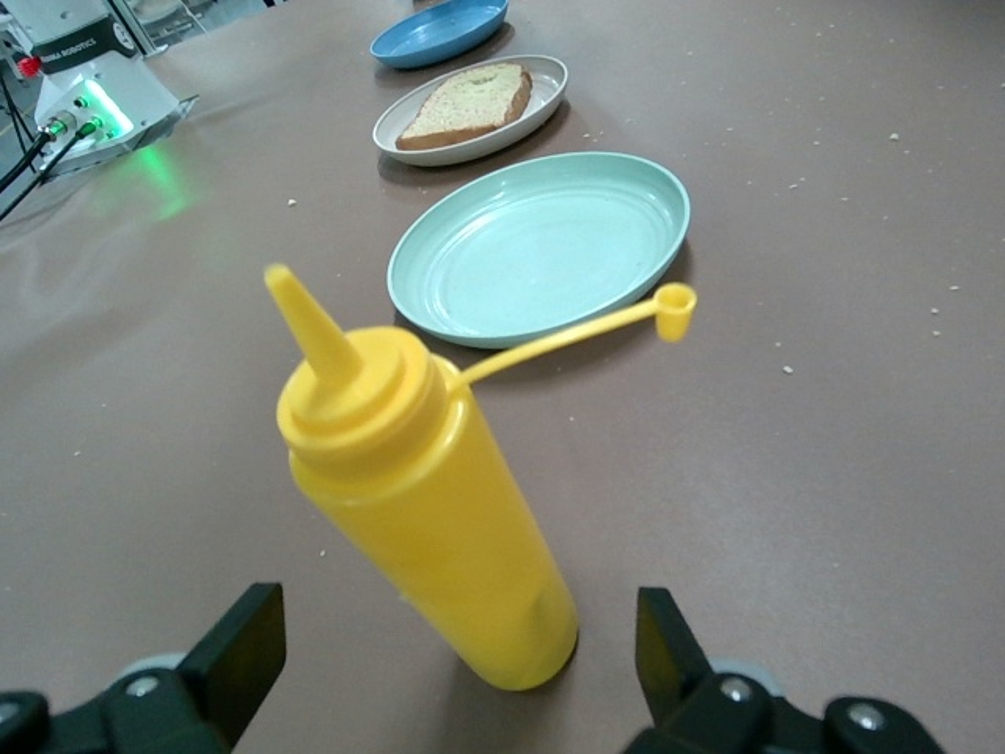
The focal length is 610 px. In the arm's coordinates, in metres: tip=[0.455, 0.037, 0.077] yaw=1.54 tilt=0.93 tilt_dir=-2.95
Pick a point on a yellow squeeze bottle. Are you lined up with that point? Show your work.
Yellow squeeze bottle: pixel (396, 456)
Spot straight below the gripper: (466, 600)
Error right in the picture ~ 0.003 m
Error up in the picture ~ 0.007 m
Picture right, in the arm's axes = (cos(yaw), sin(yaw)) = (cos(1.54), sin(1.54)) = (0.031, 1.000)
Picture up, in the arm's axes = (-sin(yaw), cos(yaw)) = (-1.000, 0.031)
Move = error right * picture right + error up * picture up = 0.003 * (0.031, 1.000) + 0.007 * (-1.000, 0.031) = (-0.007, 0.003) m
Goal = tip + move = (0.455, 0.037) + (-0.007, 0.003) = (0.448, 0.040) m
Distance to move = sqrt((-0.007)**2 + 0.003**2) = 0.008 m
Lined up (within 0.02 m)? 0.008 < 0.02, so yes
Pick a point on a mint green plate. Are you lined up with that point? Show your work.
Mint green plate: pixel (550, 242)
Spot straight below the gripper: (466, 600)
Error right in the picture ~ 0.023 m
Error up in the picture ~ 0.286 m
Picture right, in the arm's axes = (cos(yaw), sin(yaw)) = (cos(1.54), sin(1.54)) = (0.031, 1.000)
Picture up, in the arm's axes = (-sin(yaw), cos(yaw)) = (-1.000, 0.031)
Move = error right * picture right + error up * picture up = 0.023 * (0.031, 1.000) + 0.286 * (-1.000, 0.031) = (-0.285, 0.032) m
Goal = tip + move = (0.455, 0.037) + (-0.285, 0.032) = (0.170, 0.069) m
Distance to move = sqrt((-0.285)**2 + 0.032**2) = 0.287 m
Lined up (within 0.02 m)? 0.287 >= 0.02, so no
